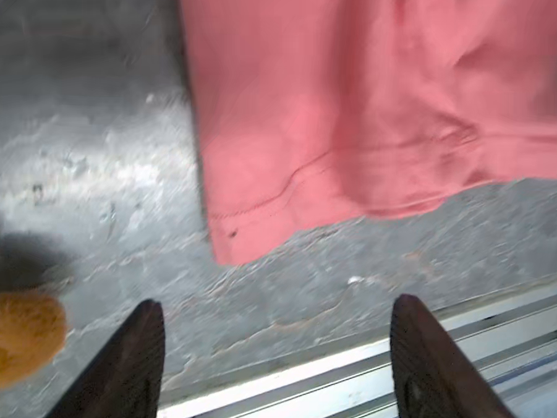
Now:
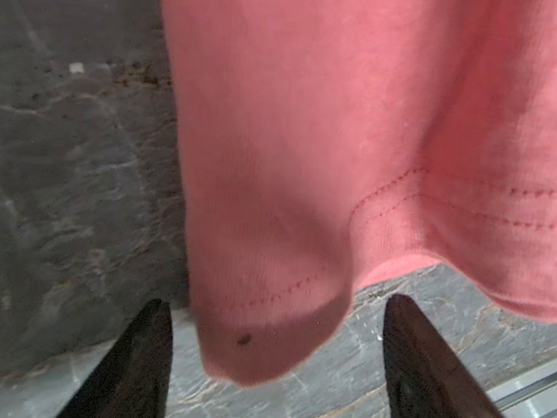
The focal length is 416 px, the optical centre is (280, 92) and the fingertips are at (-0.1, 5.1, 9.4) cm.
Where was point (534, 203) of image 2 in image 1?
[373, 155]
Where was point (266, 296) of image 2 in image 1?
[245, 209]
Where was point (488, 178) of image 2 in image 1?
[356, 145]
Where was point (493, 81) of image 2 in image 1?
[353, 95]
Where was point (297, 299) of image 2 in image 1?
[262, 215]
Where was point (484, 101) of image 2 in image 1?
[353, 107]
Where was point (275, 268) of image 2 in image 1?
[249, 196]
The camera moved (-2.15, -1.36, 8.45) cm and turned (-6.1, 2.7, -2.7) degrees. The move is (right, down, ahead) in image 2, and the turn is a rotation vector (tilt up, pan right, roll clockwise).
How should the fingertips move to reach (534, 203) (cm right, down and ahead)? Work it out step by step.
Match in image 1: (373, 155)
Lens distortion: small
Corrected for the turn = (373, 155) rotated by (6.1, -2.7, 2.7) degrees = (350, 114)
Shift in x = 350 - 534 = -184 px
Pixels from centre = 350 - 280 = 70 px
Depth = (focal length * move right - pixels from centre * move ahead) / shift = (416 * (-2.15) - 70 * 8.45) / (-184) = (-894.4 - 591.5) / (-184) = -1485.9 / (-184) = 8.1 cm
Right of the camera ~ 5.0 cm
Down from the camera ~ 2.0 cm
Offset = (right, down, depth) - fingertips = (5.0, 2.0, 8.1) - (-0.1, 5.1, 9.4) = (5.1, -3.1, -1.3) cm
Is that point where the fingertips would close? no
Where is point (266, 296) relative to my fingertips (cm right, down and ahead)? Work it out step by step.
Match in image 1: (245, 209)
Lens distortion: small
Corrected for the turn = (245, 209) rotated by (6.1, -2.7, 2.7) degrees = (222, 161)
Shift in y = 161 - 296 = -135 px
Pixels from centre = 161 - 92 = 69 px
Depth = (focal length * move down - pixels from centre * move ahead) / shift = (416 * (-1.36) - 69 * 8.45) / (-135) = (-565.76 - 583.05) / (-135) = -1148.81 / (-135) = 8.5 cm
Right of the camera ~ -0.3 cm
Down from the camera ~ 3.9 cm
Offset = (right, down, depth) - fingertips = (-0.3, 3.9, 8.5) - (-0.1, 5.1, 9.4) = (-0.2, -1.2, -0.9) cm
Is that point where the fingertips would close? maybe
